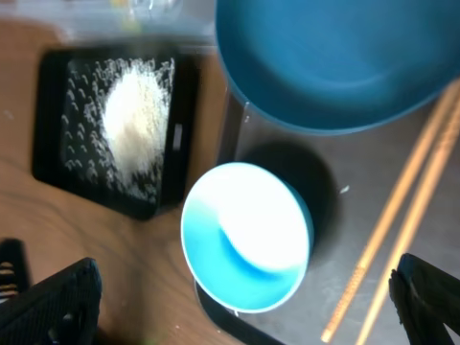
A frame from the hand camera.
**How far away does the light-blue bowl at column 245, row 221 sit from the point where this was shot in centimeters?**
~29.9 cm

**distance left right from fingers to the light-blue bowl at column 245, row 221 in centimeters?**
right 0.3 cm

